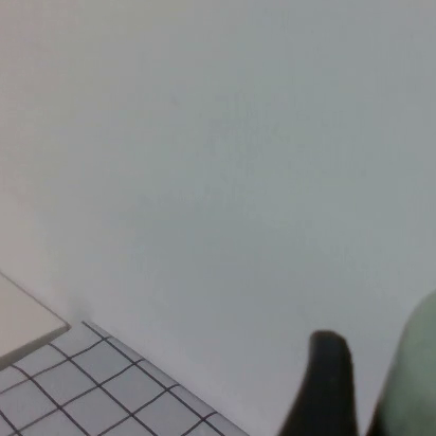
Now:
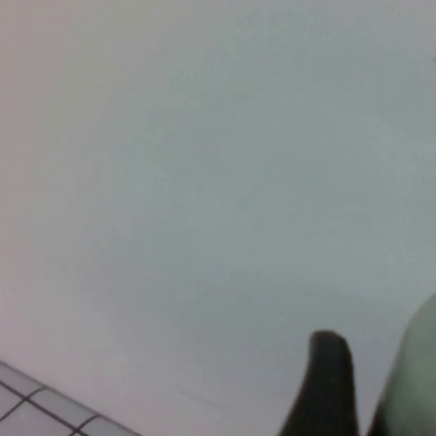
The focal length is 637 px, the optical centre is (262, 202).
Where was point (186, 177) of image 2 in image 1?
[384, 288]
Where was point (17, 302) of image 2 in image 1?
[220, 331]
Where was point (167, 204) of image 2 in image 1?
[363, 301]
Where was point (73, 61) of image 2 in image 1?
[313, 194]
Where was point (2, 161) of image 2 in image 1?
[236, 238]
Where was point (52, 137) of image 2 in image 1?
[282, 234]
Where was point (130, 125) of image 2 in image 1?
[347, 244]
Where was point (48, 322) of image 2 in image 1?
[242, 351]
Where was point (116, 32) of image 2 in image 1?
[353, 186]
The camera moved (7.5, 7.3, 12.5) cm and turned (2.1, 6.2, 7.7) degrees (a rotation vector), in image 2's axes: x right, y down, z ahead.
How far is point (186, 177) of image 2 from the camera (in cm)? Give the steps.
Match in image 1: (384, 288)
Lens distortion: small
Without the rotation = (384, 288) rotated by (-2.1, -6.2, -7.7) degrees = (326, 298)
Parallax in x = 326 − 186 = 140 px
Pixels from centre = 326 − 262 = 64 px
Depth = (focal length × move right − pixels from centre × move ahead) ÷ parallax = (637 × 7.5 − 64 × 12.5) ÷ 140 = (4777.5 − 800) ÷ 140 = 3977.5 ÷ 140 = 28.4 cm
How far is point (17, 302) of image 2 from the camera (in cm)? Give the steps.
Match in image 1: (220, 331)
Lens distortion: small
Without the rotation = (220, 331) rotated by (-2.1, -6.2, -7.7) degrees = (169, 366)
Parallax in x = 169 − 17 = 152 px
Pixels from centre = 169 − 262 = -93 px
Depth = (focal length × move right − pixels from centre × move ahead) ÷ parallax = (637 × 7.5 − (-93) × 12.5) ÷ 152 = (4777.5 − (-1162.5)) ÷ 152 = 5940 ÷ 152 = 39.1 cm
